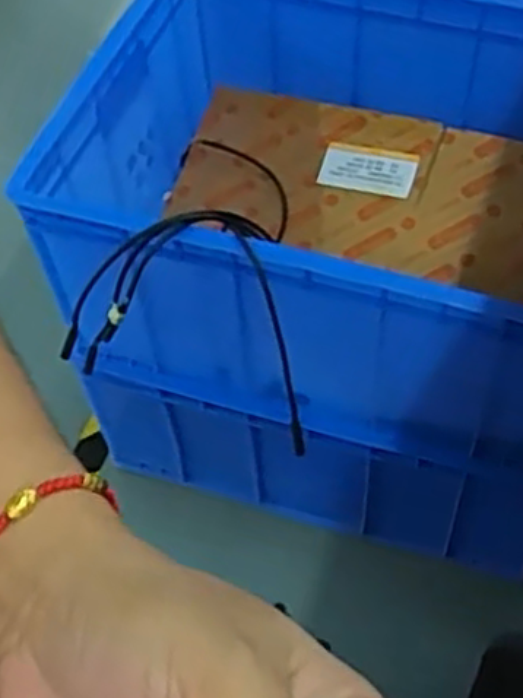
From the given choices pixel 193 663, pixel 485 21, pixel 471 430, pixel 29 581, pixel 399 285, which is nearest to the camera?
pixel 193 663

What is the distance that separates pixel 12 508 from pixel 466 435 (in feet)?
2.08

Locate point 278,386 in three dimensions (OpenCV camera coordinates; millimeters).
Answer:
(16, 35, 892)

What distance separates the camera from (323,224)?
0.97m

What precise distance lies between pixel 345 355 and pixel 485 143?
0.970 ft

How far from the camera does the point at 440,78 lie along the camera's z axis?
3.337 ft

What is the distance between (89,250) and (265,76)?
378 millimetres

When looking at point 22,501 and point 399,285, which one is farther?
point 399,285

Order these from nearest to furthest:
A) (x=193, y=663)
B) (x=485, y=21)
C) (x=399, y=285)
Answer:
1. (x=193, y=663)
2. (x=399, y=285)
3. (x=485, y=21)

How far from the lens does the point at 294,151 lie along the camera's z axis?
39.80 inches

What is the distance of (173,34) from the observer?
1.00 meters

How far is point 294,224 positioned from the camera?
98.3 centimetres

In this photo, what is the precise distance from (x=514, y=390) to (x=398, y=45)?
42.3 cm

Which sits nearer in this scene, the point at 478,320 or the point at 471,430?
the point at 478,320

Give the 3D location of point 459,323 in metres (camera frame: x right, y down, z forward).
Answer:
(0.156, -0.020, 0.738)

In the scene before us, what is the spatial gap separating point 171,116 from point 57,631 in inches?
32.92

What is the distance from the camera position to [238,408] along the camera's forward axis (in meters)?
0.93

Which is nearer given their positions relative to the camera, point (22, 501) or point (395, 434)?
point (22, 501)

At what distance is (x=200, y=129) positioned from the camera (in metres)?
1.08

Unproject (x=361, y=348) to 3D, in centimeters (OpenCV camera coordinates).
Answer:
(8.6, -0.1, 81.2)

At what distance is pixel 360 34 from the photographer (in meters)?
1.01

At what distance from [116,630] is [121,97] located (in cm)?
75.1

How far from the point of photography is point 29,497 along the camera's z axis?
0.27 meters
